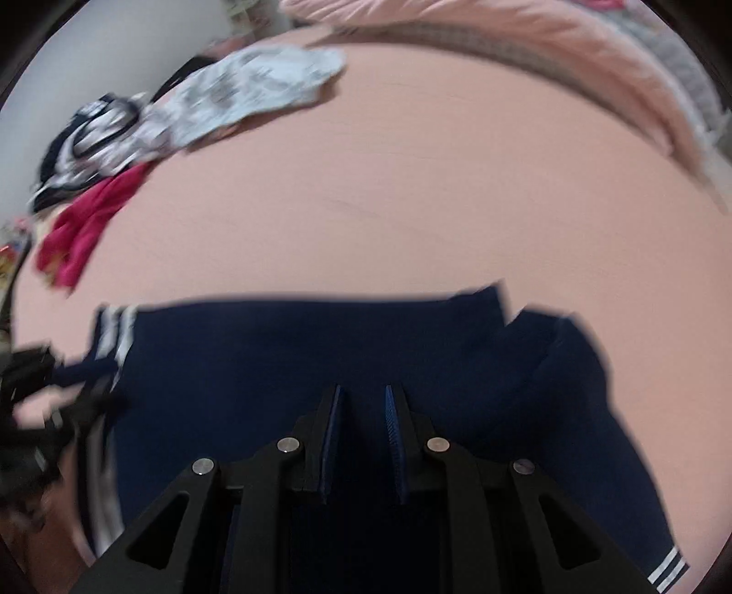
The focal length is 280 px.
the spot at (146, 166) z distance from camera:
247 millimetres.
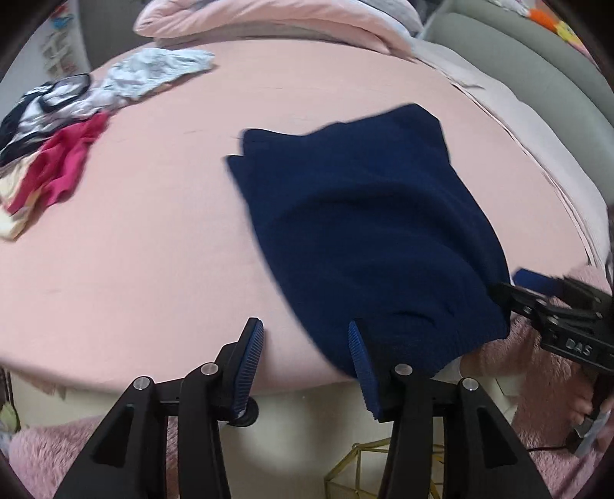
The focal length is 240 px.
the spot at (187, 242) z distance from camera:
196 millimetres.
